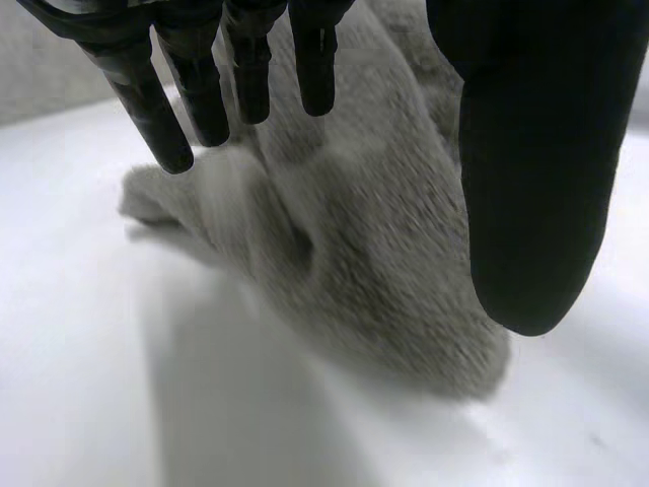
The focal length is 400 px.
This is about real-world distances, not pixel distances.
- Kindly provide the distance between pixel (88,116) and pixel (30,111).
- 0.105 meters.
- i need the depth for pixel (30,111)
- 0.636 meters.
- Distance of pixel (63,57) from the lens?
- 0.624 meters.
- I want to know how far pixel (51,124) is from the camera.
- 0.610 meters.
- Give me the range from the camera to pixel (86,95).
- 0.660 meters.
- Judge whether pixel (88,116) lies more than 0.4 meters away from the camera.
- Yes.
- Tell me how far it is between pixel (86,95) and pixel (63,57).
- 0.061 meters.
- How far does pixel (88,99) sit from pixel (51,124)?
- 0.083 meters.
